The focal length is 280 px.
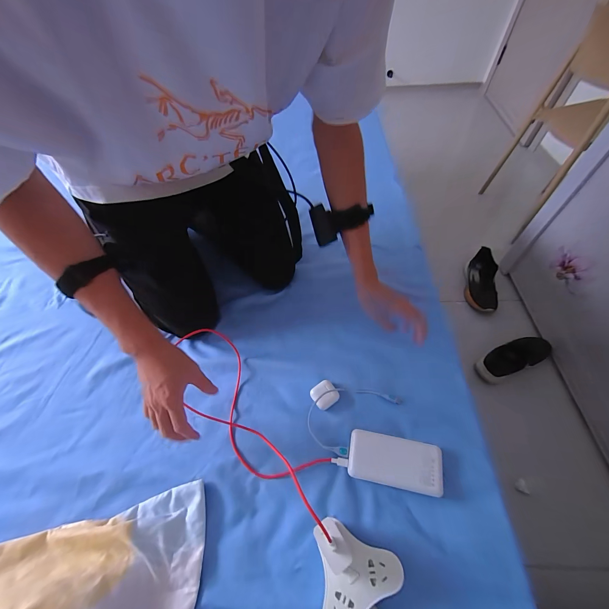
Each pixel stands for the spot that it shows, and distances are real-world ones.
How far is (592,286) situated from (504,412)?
0.586 meters

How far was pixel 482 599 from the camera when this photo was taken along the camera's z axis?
34.1 cm

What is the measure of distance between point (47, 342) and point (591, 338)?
145.6 cm

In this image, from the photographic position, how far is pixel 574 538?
0.841 metres

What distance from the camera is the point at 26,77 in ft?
0.563

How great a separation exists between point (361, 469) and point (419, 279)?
1.402ft

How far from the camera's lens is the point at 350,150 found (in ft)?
1.426

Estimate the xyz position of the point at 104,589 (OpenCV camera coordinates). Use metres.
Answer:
(-0.244, 0.347, 0.338)

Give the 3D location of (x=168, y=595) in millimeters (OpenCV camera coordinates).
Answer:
(-176, 376, 358)

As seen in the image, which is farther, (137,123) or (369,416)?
(369,416)

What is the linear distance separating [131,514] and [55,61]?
1.765ft

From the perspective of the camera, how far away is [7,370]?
0.564 meters

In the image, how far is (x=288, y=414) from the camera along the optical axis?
0.490 metres

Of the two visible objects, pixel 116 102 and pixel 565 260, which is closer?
pixel 116 102

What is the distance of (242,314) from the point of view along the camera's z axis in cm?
64.0

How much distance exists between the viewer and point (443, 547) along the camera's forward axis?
0.380 meters

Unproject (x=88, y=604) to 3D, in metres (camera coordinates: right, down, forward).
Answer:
(-0.250, 0.347, 0.321)

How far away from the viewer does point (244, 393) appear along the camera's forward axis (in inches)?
20.53

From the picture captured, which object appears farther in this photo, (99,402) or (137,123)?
(99,402)

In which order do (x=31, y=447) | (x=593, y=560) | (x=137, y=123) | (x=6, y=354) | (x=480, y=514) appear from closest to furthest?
(x=137, y=123) → (x=480, y=514) → (x=31, y=447) → (x=6, y=354) → (x=593, y=560)

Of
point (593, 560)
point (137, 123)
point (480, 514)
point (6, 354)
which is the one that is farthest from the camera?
point (593, 560)

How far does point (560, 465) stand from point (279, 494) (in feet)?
3.429

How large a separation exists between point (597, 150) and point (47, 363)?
1510mm
